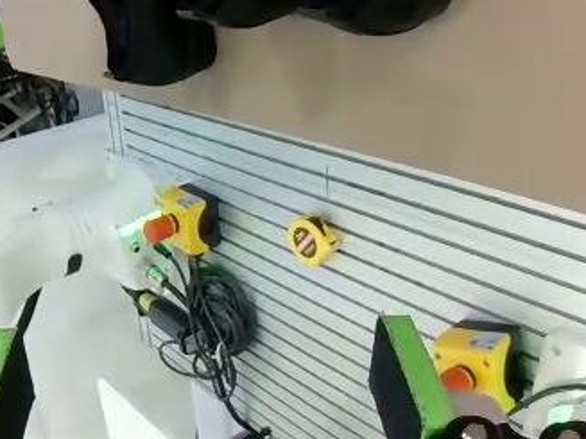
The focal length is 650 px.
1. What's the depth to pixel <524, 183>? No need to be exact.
0.41 meters
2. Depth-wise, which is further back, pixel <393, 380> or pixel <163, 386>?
pixel <163, 386>
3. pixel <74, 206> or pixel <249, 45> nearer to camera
pixel <249, 45>
